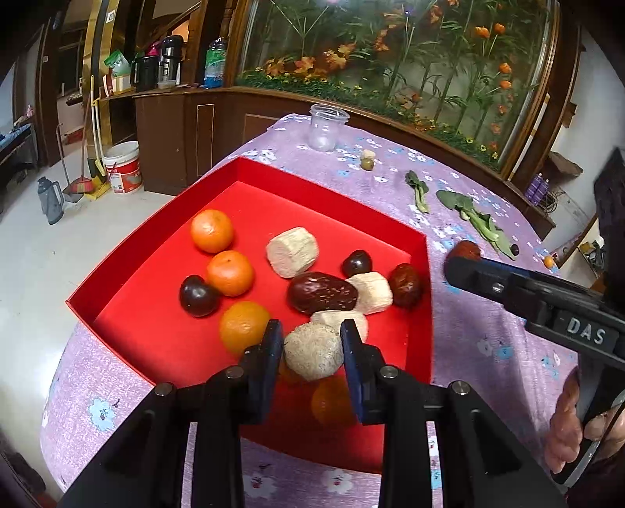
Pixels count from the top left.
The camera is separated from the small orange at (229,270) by 15.6 centimeters.
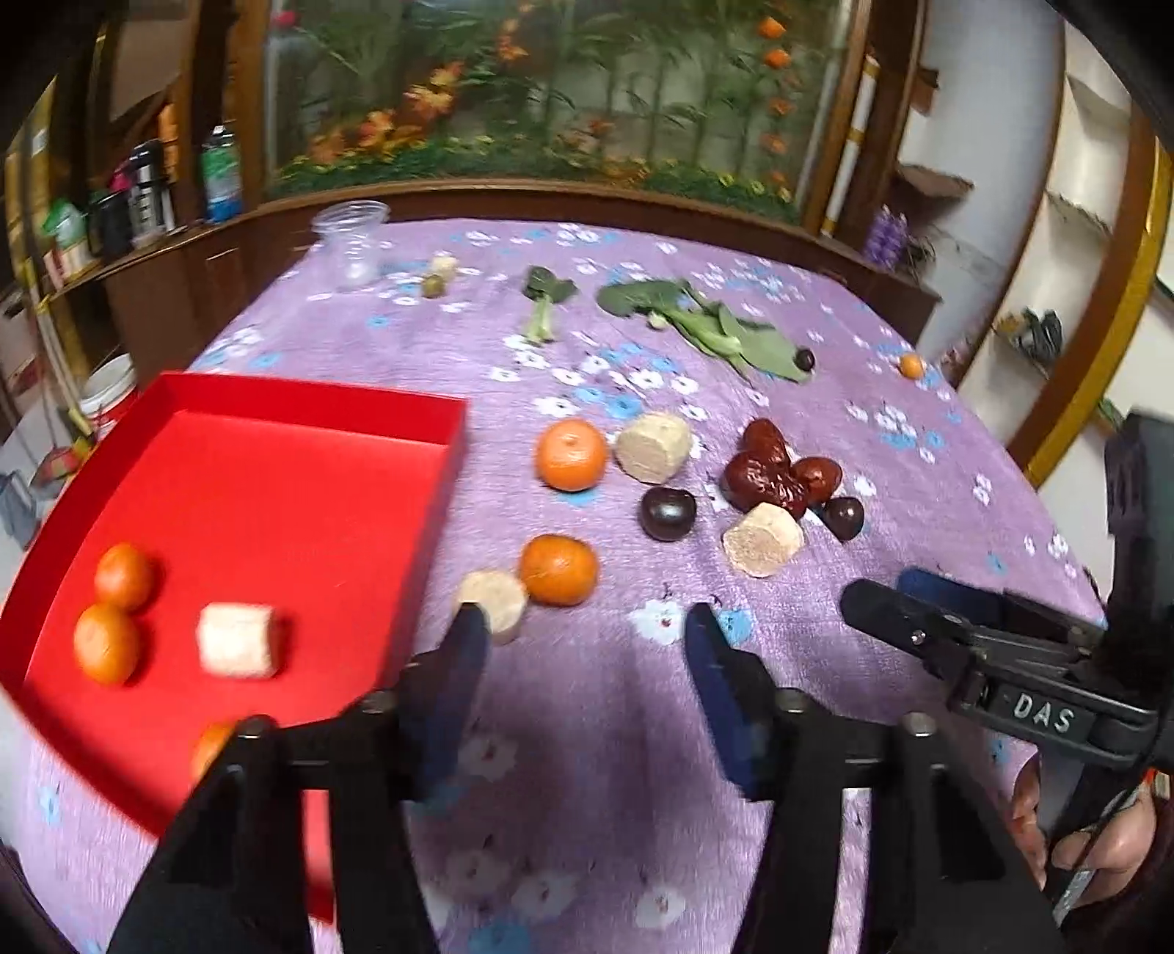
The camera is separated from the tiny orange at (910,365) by 43.1 centimeters.
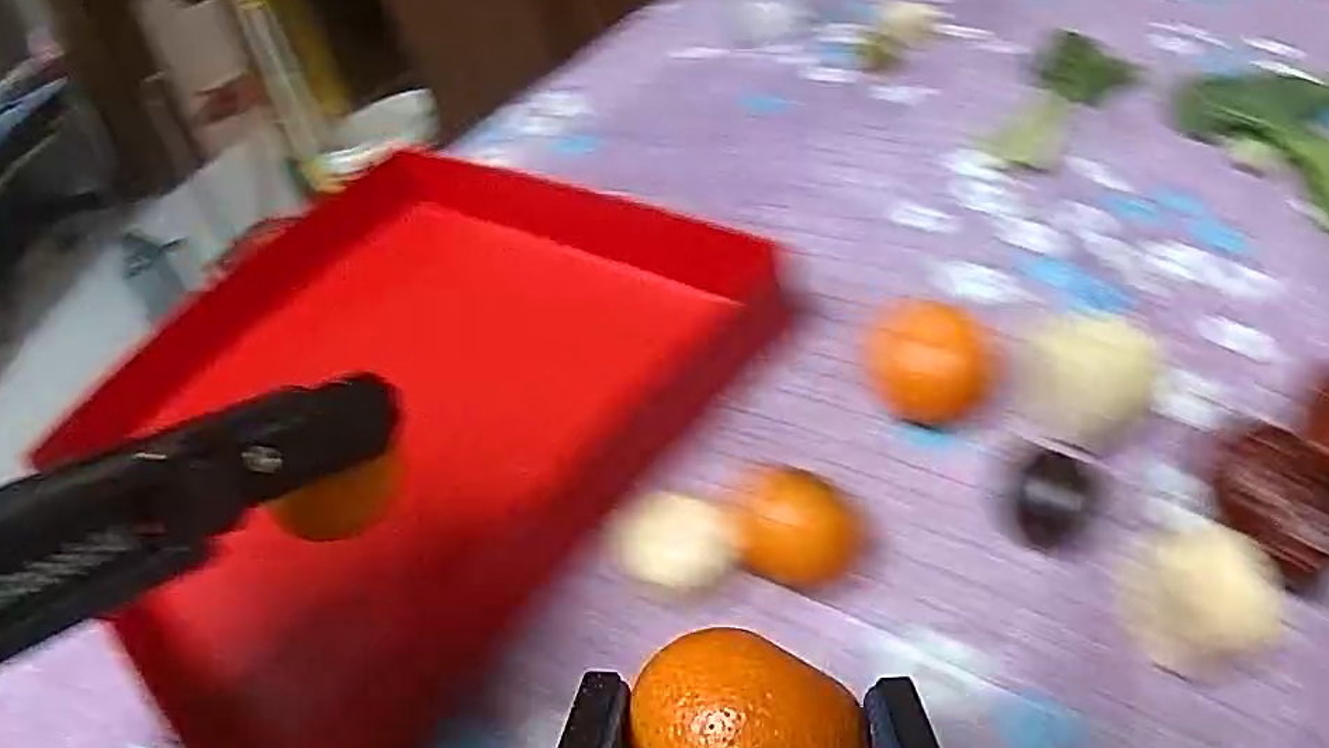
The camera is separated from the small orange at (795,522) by 20.8 centimeters.
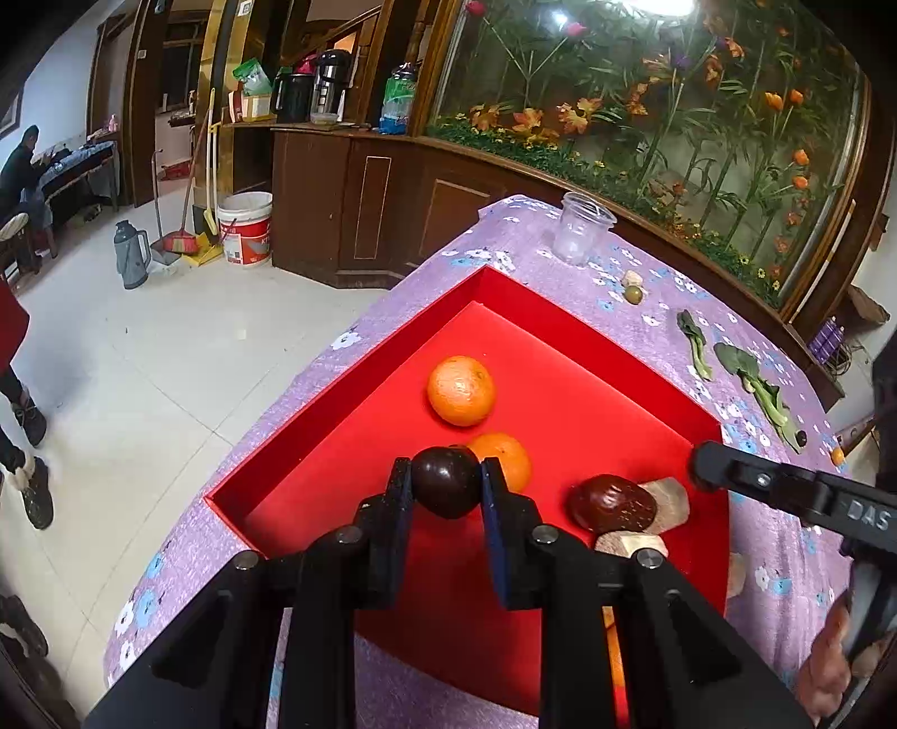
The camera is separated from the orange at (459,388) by 16.4 centimeters.
